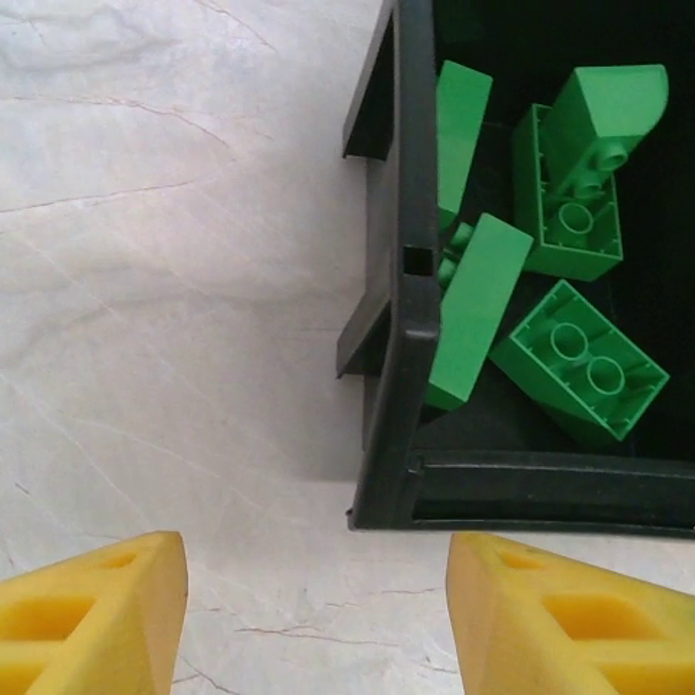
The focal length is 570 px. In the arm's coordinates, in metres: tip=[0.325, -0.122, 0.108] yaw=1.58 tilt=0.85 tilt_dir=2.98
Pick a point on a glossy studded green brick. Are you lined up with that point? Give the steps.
Glossy studded green brick: at (568, 358)
Where the gripper would land if it went straight down: (262, 568)
Error right in the picture ≈ 0.094 m
Error up in the picture ≈ 0.063 m
Picture right, in the arm's axes = (cos(yaw), sin(yaw)) = (cos(1.58), sin(1.58)) = (-0.009, 1.000)
Picture up, in the arm's axes = (-sin(yaw), cos(yaw)) = (-1.000, -0.009)
Move = error right × picture right + error up × picture up = 0.094 × (-0.009, 1.000) + 0.063 × (-1.000, -0.009) = (-0.064, 0.093) m
Target = tip + move = (0.325, -0.122) + (-0.064, 0.093) = (0.261, -0.029) m
Length of the move = √((-0.064)² + 0.093²) = 0.113 m
Lined up (within 0.02 m)? 0.113 ≥ 0.02, so no
